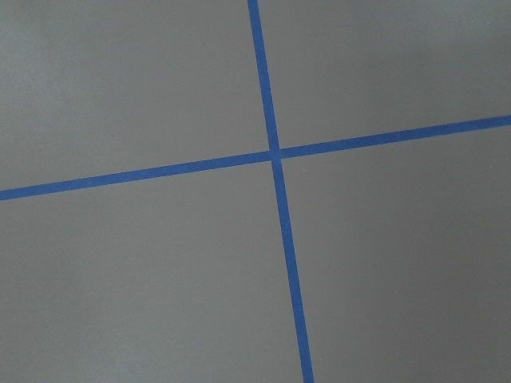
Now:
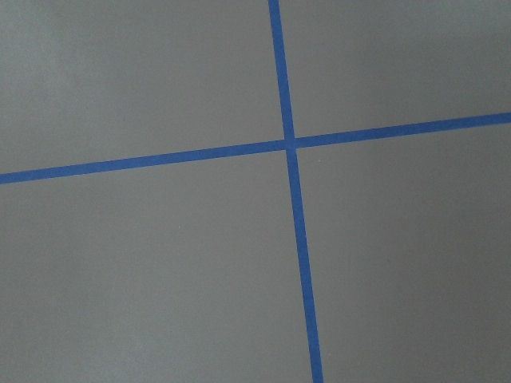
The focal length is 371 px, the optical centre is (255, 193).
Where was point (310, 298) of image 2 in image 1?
[299, 304]
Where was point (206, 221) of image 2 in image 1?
[196, 232]
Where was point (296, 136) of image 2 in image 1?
[281, 147]
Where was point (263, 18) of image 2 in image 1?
[246, 34]
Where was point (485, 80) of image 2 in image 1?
[461, 87]
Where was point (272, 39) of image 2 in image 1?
[255, 54]
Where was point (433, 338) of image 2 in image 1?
[420, 340]
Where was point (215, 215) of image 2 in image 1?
[204, 226]
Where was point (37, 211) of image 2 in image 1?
[30, 227]
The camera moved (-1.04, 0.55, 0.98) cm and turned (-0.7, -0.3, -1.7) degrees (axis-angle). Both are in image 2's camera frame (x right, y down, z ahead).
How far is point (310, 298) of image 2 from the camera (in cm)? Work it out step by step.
Match in image 1: (299, 304)
Lens distortion: small
Corrected for the turn = (299, 304) rotated by (0.7, 0.3, 1.7) degrees = (298, 300)
Disparity in x = 298 − 310 = -12 px
Pixels from centre = 298 − 255 = 43 px
Depth = (focal length × move right − pixels from centre × move ahead) / disparity = (371 × (-1.04) − 43 × 0.98) / (-12) = (-385.84 − 42.14) / (-12) = -427.98 / (-12) = 35.7 cm
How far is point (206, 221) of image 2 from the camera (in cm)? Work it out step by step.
Match in image 1: (196, 232)
Lens distortion: small
Corrected for the turn = (196, 232) rotated by (0.7, 0.3, 1.7) degrees = (197, 226)
Disparity in x = 197 − 206 = -9 px, too small to triangulate
Estimated depth ≈ 35.8 cm
